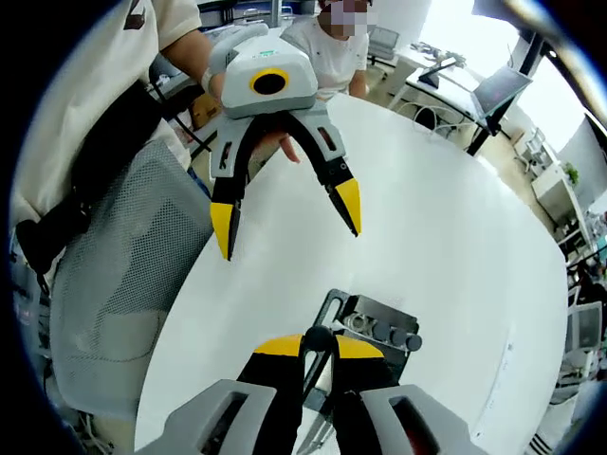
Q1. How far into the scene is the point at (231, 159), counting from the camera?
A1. 5.5 in

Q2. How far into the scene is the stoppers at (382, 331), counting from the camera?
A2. 6.9 in

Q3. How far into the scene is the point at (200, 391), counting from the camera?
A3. 6.8 in

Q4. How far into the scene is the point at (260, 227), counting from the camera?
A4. 10.8 in

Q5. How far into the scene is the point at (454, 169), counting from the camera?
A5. 15.0 in

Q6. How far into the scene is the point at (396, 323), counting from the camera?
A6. 7.6 in

